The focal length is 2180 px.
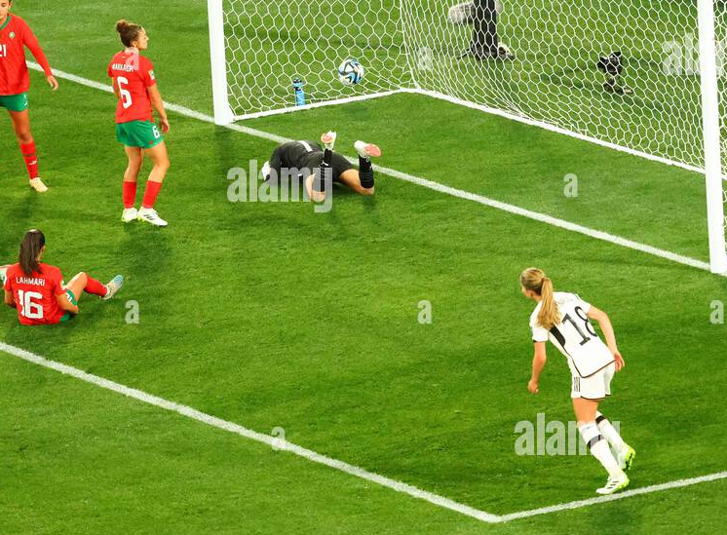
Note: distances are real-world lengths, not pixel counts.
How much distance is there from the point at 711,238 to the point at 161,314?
4696 millimetres

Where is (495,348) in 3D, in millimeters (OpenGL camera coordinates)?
(1023, -627, -16955)

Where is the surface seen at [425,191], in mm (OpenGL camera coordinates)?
(575, 707, -20278)

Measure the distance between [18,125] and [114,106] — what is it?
2587 mm

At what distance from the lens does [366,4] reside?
25.3 metres

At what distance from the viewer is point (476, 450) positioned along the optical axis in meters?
15.4

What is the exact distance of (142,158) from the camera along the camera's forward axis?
20717 millimetres

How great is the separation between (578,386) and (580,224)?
4.97 meters

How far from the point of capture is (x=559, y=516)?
1446 cm

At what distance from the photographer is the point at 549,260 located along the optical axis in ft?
61.2

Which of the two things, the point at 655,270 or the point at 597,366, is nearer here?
the point at 597,366

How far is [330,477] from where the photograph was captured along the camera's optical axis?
15.0m

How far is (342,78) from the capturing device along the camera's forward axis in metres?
22.9

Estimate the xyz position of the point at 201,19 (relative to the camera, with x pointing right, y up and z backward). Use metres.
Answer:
(-1.88, 2.88, -25.15)

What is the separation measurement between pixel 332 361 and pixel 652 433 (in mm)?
2628

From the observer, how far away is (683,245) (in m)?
19.1

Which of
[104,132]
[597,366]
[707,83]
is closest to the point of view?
[597,366]

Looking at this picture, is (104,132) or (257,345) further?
(104,132)

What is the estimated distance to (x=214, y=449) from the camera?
607 inches

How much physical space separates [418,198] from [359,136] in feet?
6.04

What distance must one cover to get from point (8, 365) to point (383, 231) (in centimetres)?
402

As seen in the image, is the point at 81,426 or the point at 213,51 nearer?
the point at 81,426

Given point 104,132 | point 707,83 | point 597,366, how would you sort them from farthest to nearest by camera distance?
point 104,132 > point 707,83 > point 597,366
